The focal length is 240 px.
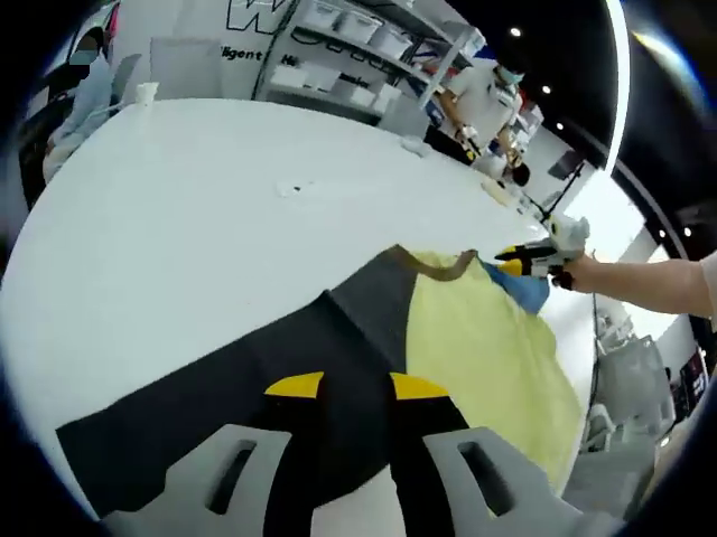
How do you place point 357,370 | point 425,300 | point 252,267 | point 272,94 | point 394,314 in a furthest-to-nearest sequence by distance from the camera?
point 272,94 → point 425,300 → point 394,314 → point 252,267 → point 357,370

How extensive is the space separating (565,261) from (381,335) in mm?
367

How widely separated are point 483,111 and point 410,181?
1068mm

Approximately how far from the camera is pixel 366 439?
13.3cm

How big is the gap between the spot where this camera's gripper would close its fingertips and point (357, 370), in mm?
54

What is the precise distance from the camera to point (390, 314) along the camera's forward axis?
0.223 m

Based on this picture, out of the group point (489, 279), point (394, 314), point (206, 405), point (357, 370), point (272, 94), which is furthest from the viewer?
point (272, 94)

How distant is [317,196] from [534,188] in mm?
5434

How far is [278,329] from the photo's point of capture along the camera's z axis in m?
0.168

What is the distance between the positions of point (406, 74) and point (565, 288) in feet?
9.466

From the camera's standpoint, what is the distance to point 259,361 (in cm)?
14.5

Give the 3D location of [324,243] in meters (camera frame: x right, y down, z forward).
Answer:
(-0.043, -0.027, 0.258)

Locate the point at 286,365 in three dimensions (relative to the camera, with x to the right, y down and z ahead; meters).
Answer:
(-0.054, 0.068, 0.151)

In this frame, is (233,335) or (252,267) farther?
(252,267)

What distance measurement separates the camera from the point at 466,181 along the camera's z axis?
2.987 ft

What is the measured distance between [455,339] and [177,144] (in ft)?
1.671

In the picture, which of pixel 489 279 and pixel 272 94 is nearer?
pixel 489 279

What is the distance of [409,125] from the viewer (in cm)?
190.6

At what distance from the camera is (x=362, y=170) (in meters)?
0.458

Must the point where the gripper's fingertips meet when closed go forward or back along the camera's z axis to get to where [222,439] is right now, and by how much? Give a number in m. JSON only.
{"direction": "back", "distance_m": 0.075}

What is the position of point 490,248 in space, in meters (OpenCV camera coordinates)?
(0.283, -0.043, 0.476)

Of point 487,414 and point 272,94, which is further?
point 272,94

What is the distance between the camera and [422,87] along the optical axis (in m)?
2.164

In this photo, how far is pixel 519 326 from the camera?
302 millimetres

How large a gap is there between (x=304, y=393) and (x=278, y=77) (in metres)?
1.984

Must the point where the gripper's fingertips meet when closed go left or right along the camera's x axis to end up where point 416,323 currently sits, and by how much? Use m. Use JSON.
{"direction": "right", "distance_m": 0.055}

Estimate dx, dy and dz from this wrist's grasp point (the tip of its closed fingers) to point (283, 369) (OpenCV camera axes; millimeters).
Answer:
(-53, 20, 24)
